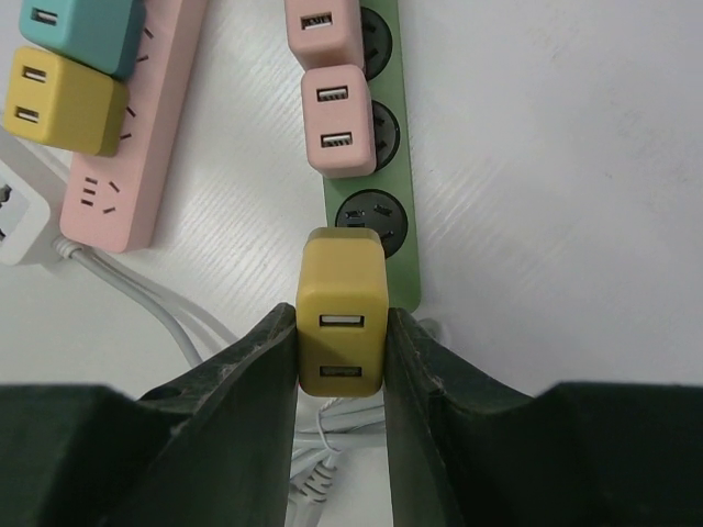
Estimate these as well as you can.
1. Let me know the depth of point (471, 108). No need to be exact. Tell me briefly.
From where the picture was taken, point (471, 108) is about 23 cm away.
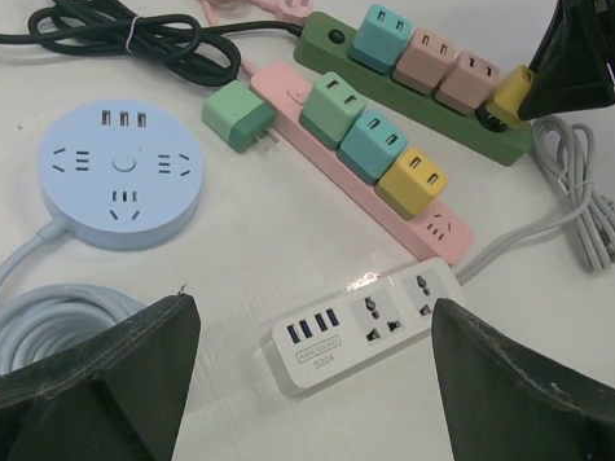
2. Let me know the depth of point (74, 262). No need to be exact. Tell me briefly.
From where the picture was taken, point (74, 262) is about 35 cm away.
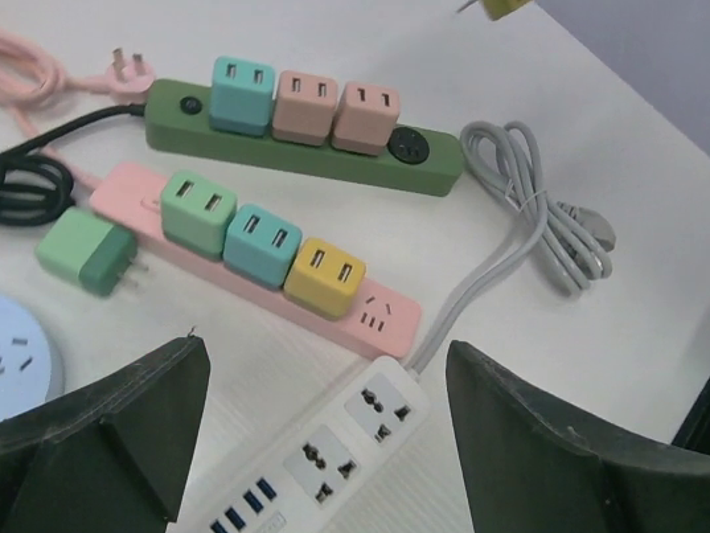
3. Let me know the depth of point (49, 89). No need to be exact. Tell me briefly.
From where the picture was taken, point (49, 89) is about 35 cm away.
